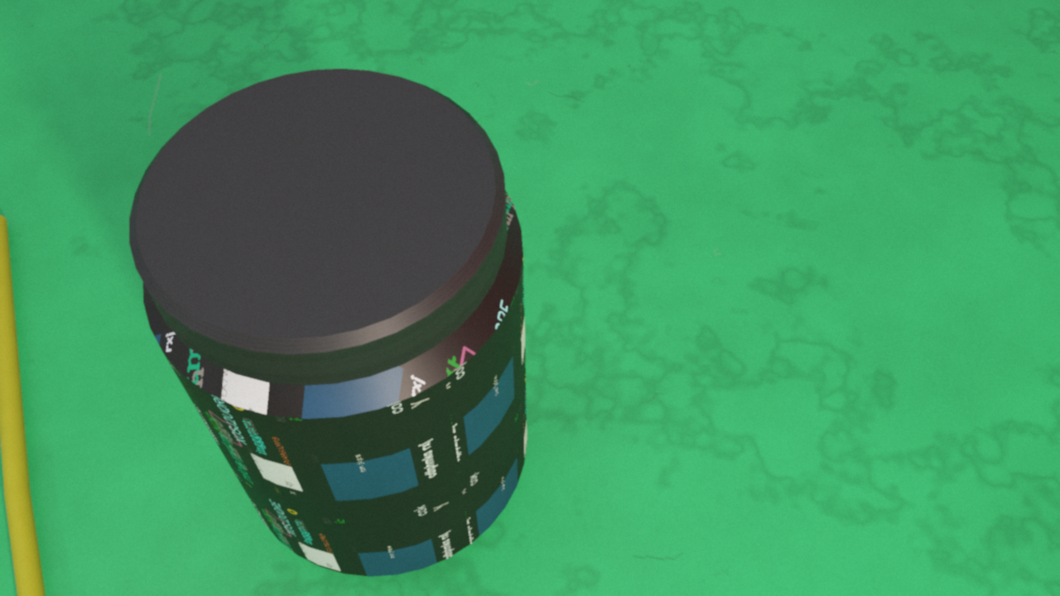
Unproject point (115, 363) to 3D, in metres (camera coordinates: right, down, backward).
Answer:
(-0.129, 0.020, -0.302)

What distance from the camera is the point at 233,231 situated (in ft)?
0.611

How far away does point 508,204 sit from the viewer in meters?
0.214

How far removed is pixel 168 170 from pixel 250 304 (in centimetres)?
3.9

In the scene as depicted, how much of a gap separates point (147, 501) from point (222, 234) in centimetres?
12.4

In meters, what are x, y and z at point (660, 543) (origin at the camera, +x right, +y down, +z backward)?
(0.036, 0.067, -0.268)

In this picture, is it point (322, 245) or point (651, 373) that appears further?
point (651, 373)

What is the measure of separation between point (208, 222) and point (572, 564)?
13.7cm

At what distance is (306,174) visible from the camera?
0.195 meters

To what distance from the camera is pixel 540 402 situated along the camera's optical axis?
0.293 metres

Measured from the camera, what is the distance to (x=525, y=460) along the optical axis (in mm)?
282

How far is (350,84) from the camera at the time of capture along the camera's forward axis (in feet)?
0.688

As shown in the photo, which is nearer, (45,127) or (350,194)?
(350,194)

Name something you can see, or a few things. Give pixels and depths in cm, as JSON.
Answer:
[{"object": "jar", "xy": [344, 311], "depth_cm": 17.5}]

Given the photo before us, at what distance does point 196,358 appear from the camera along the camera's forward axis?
18.9 cm

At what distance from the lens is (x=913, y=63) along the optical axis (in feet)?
1.243

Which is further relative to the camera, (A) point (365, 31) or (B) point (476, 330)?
(A) point (365, 31)

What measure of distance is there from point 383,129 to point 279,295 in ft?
0.147
